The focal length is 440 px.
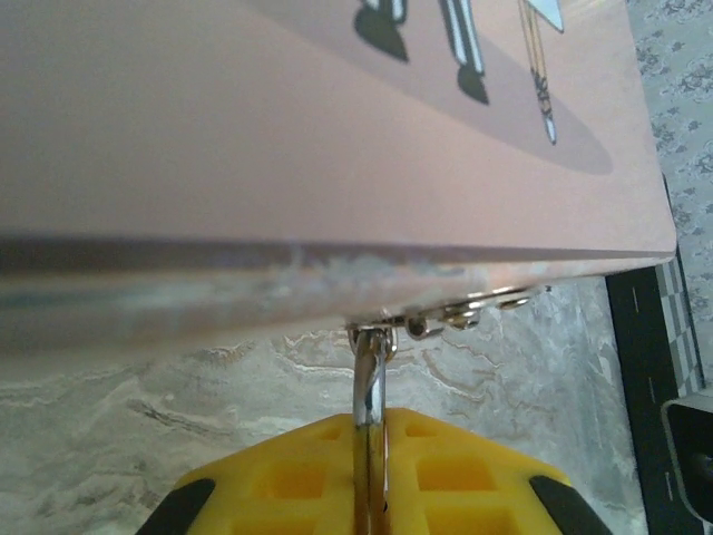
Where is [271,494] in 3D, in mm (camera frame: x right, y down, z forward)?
(-12, 33, 63)

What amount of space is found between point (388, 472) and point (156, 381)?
6.1 cm

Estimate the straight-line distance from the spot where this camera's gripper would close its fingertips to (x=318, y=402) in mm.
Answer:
44

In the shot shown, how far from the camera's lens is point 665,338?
0.365m

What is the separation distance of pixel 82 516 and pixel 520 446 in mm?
211

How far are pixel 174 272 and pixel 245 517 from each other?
0.120 feet

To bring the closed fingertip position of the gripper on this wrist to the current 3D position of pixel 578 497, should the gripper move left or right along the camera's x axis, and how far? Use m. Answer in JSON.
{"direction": "right", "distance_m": 0.028}

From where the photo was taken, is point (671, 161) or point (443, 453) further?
point (671, 161)

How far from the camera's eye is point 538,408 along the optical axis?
0.258 meters

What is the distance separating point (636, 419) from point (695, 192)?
1.114ft

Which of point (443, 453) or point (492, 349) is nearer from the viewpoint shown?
point (443, 453)

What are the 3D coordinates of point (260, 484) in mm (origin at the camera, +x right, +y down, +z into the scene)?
(-14, 32, 64)

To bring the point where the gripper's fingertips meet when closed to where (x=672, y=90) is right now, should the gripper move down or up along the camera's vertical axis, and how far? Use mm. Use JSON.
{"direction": "up", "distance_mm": 269}

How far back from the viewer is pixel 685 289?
0.492 m

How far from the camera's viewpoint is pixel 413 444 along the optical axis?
7.3 cm

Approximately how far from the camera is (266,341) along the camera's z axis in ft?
0.406

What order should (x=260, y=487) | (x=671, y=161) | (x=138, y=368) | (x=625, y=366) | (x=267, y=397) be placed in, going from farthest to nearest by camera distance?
1. (x=671, y=161)
2. (x=625, y=366)
3. (x=267, y=397)
4. (x=138, y=368)
5. (x=260, y=487)

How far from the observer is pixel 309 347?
0.135 m

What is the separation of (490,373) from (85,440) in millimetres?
184

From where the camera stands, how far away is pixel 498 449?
0.071 metres

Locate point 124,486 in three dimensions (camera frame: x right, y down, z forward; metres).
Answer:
(-0.049, 0.046, 0.091)

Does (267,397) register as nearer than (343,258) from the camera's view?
No

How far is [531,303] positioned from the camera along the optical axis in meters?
0.278

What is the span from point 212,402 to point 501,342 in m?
0.172

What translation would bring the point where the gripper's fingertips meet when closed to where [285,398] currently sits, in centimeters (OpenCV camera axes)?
(-2.2, 0.3, 3.3)

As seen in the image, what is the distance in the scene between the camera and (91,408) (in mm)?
89

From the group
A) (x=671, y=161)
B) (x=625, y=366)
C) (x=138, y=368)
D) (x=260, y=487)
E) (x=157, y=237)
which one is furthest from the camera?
(x=671, y=161)
